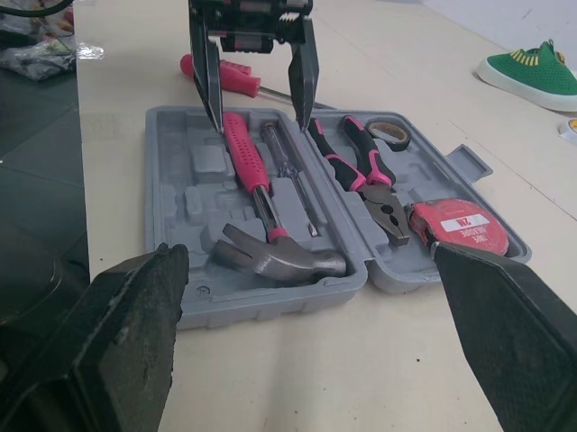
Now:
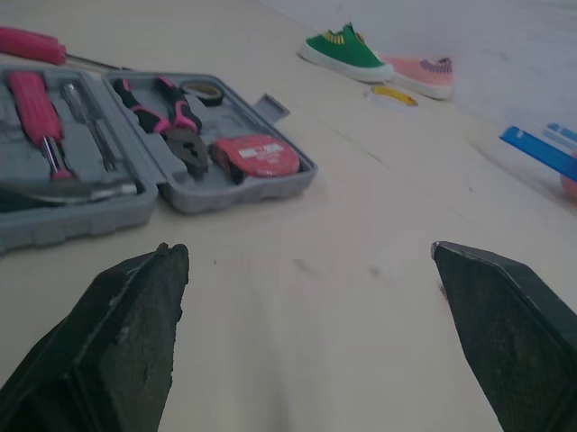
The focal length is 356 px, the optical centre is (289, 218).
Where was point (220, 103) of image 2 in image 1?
[406, 148]
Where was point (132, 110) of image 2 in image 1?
[328, 159]
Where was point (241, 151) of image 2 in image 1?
[443, 222]
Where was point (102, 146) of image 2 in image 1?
[305, 204]
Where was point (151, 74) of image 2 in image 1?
[338, 112]
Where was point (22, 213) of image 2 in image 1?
[253, 291]
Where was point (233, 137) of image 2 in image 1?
[432, 201]
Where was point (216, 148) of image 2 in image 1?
[413, 212]
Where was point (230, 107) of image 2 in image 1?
[416, 153]
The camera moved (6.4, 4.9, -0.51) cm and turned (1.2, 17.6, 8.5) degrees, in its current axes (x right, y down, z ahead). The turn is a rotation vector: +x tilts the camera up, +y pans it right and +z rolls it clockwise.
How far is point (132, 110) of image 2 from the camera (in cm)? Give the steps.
In image 1: (328, 159)
Lens distortion: small
With the camera's turn undone = (328, 159) rotated by (-1.2, -17.6, -8.5) degrees = (209, 169)
Parallax in x = 209 - 132 = 77 px
Pixels from centre = 209 - 289 = -80 px
Depth = (focal length · move right - pixels from centre · move ahead) / parallax = (356 · 6.4 - (-80) · (-0.51)) / 77 = (2278.4 - 40.8) / 77 = 2237.6 / 77 = 29.1 cm
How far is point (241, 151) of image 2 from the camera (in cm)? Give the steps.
In image 1: (443, 222)
Lens distortion: small
With the camera's turn undone = (443, 222) rotated by (-1.2, -17.6, -8.5) degrees = (325, 216)
Parallax in x = 325 - 241 = 84 px
Pixels from centre = 325 - 289 = 36 px
Depth = (focal length · move right - pixels from centre · move ahead) / parallax = (356 · 6.4 - 36 · (-0.51)) / 84 = (2278.4 - (-18.36)) / 84 = 2296.76 / 84 = 27.3 cm
